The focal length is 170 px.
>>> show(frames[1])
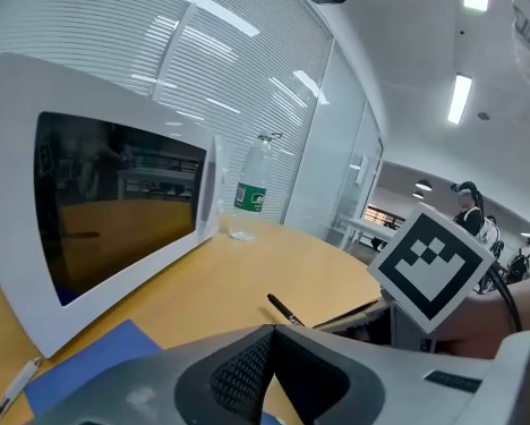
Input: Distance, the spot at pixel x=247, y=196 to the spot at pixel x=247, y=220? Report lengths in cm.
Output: 6.9 cm
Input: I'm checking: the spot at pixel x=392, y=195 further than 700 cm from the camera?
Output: nope
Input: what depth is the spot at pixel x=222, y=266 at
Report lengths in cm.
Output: 33.3 cm
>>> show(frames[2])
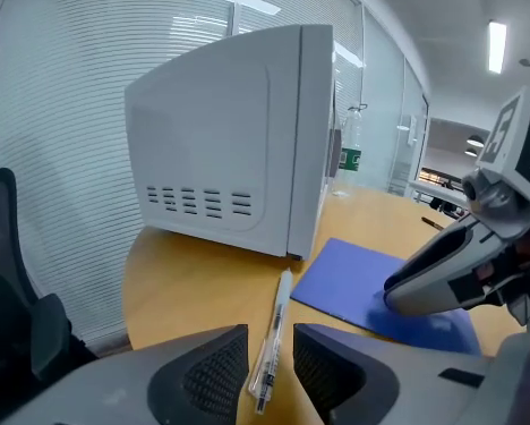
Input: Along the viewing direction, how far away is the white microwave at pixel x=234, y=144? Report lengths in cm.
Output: 16.9 cm
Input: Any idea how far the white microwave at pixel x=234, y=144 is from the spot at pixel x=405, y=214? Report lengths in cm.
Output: 53.0 cm
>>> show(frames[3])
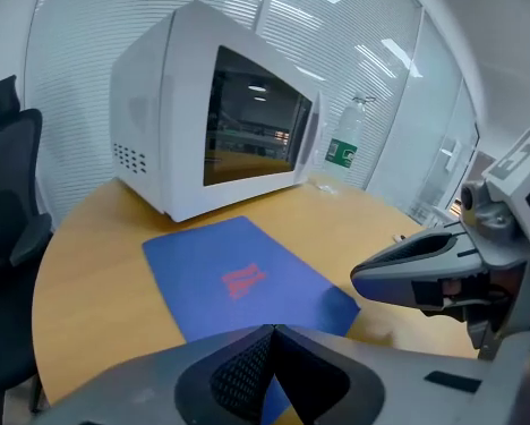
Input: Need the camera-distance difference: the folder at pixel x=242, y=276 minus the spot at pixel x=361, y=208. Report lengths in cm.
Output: -30.8 cm
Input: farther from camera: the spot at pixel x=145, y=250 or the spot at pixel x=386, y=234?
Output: the spot at pixel x=386, y=234
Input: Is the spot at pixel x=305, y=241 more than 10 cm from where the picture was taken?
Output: yep
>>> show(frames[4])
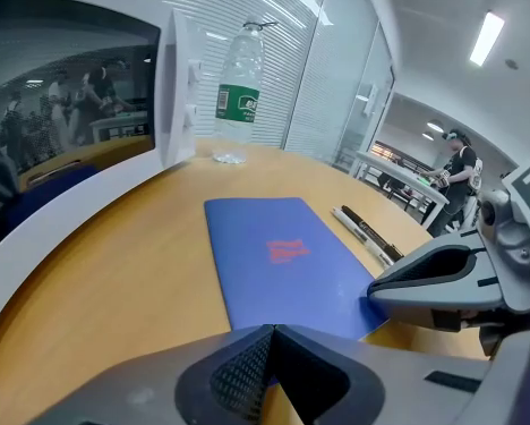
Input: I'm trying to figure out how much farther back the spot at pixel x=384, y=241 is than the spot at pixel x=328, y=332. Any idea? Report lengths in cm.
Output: 10.2 cm
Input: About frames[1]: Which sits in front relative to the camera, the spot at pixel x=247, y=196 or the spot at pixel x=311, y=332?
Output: the spot at pixel x=311, y=332
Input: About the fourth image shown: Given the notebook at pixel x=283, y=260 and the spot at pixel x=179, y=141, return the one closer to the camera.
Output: the notebook at pixel x=283, y=260
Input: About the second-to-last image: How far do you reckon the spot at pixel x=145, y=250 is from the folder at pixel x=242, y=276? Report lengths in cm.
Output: 11.3 cm
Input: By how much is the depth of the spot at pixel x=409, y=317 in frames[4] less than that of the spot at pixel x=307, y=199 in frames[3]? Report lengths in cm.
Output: 33.5 cm
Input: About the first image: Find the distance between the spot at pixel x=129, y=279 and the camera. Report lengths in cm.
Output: 17.9 cm
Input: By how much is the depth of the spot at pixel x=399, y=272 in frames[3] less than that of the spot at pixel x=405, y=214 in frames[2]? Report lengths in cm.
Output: 33.4 cm
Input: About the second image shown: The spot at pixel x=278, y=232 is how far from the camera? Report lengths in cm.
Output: 18.1 cm
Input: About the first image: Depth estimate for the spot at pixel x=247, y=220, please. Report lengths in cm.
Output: 49.2 cm
